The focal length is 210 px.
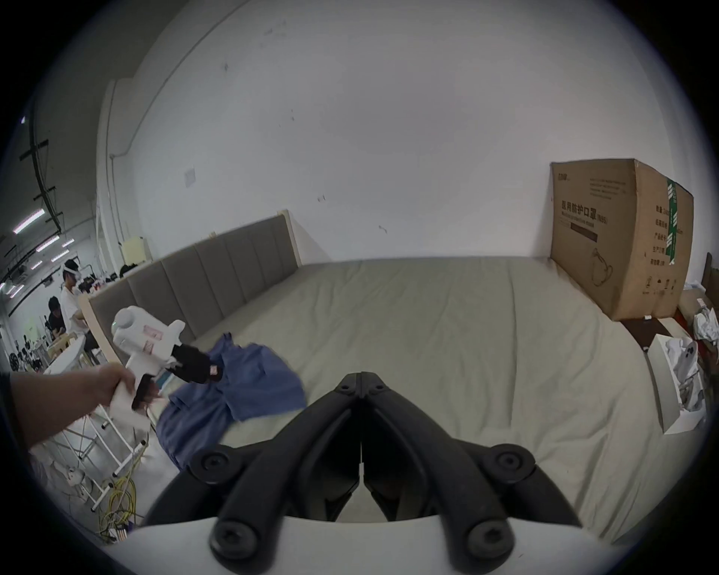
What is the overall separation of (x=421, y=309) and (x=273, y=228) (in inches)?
36.81

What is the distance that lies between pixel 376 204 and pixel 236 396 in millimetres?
1030

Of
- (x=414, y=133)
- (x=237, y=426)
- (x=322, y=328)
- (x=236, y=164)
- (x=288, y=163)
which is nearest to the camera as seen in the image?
(x=237, y=426)

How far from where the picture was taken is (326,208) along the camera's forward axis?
1.165 meters

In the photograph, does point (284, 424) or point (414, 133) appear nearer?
point (284, 424)

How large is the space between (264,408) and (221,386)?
153mm

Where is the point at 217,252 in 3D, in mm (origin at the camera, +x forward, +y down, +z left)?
(799, -158, 626)

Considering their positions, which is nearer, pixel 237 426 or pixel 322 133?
pixel 237 426

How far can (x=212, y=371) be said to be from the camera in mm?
306

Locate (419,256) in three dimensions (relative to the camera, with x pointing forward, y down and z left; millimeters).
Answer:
(1105, -170, -323)

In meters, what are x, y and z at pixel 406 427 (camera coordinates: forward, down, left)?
(0.063, 0.049, -0.016)

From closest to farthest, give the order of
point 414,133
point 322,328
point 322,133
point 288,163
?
point 322,328 → point 414,133 → point 322,133 → point 288,163

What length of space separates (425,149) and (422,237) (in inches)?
17.65

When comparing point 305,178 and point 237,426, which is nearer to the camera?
point 237,426

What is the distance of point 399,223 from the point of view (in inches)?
41.99

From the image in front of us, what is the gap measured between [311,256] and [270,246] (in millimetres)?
301

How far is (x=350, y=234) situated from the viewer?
118.8 centimetres

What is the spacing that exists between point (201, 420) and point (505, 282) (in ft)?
3.362

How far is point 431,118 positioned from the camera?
0.766 m

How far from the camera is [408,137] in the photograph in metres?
0.851

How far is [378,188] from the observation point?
101.8 centimetres

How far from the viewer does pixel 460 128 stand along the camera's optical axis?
2.435ft

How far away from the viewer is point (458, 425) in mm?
284
